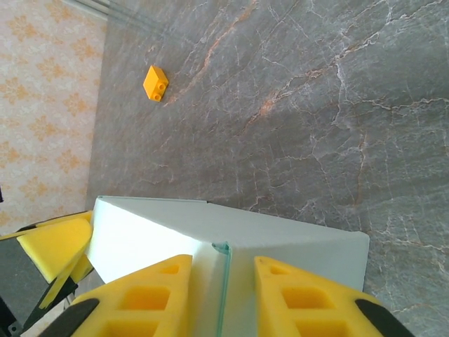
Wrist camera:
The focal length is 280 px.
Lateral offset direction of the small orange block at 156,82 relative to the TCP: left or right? Left
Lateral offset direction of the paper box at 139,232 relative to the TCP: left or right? Left
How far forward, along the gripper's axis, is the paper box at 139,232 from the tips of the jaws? 0.032 m
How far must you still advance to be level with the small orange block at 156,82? 0.261 m
